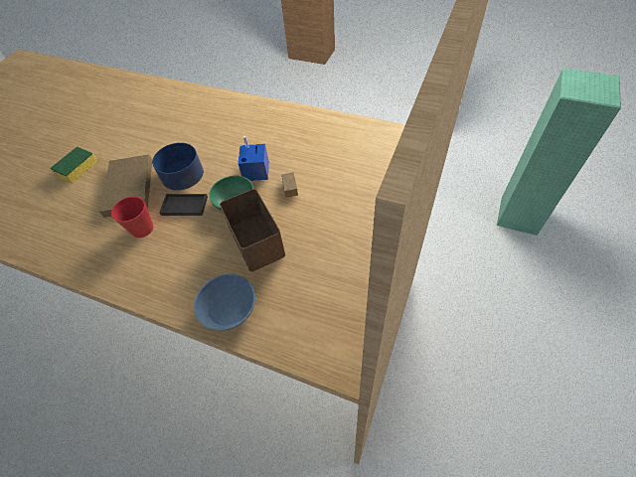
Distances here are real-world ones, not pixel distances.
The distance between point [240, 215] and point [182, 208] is 18 cm.
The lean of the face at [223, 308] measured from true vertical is 90 degrees.
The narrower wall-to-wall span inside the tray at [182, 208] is 6 cm.
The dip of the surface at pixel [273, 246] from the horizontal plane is 90 degrees.
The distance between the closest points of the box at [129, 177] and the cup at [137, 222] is 3 cm.
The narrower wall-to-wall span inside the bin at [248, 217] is 9 cm.
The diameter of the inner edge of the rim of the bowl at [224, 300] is 12 cm.
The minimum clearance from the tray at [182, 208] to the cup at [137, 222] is 3 cm.
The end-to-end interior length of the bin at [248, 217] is 15 cm.
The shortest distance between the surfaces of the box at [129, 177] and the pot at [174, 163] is 3 cm.
